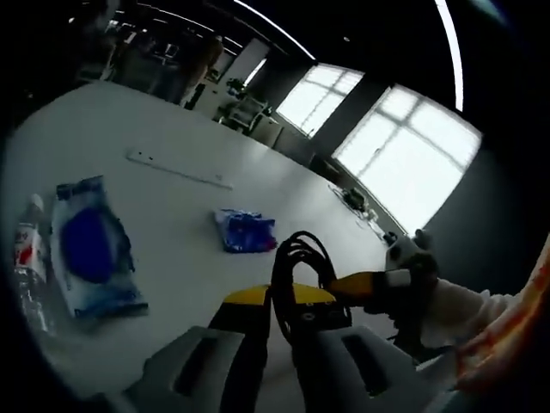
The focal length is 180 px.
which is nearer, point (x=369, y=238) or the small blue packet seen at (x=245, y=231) The small blue packet seen at (x=245, y=231)
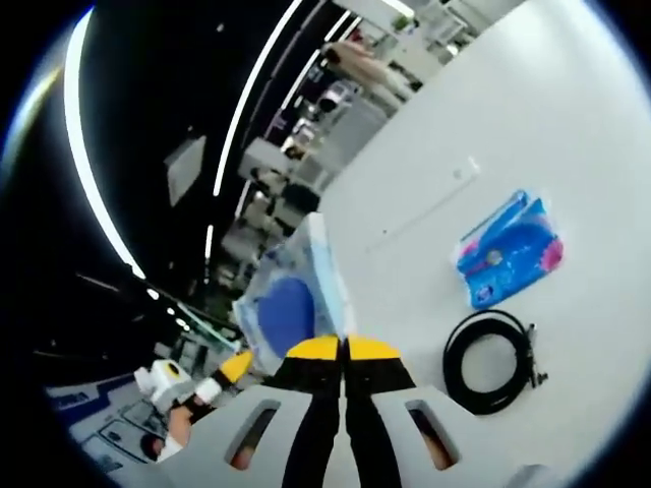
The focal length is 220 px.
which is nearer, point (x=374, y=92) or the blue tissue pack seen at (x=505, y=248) The blue tissue pack seen at (x=505, y=248)
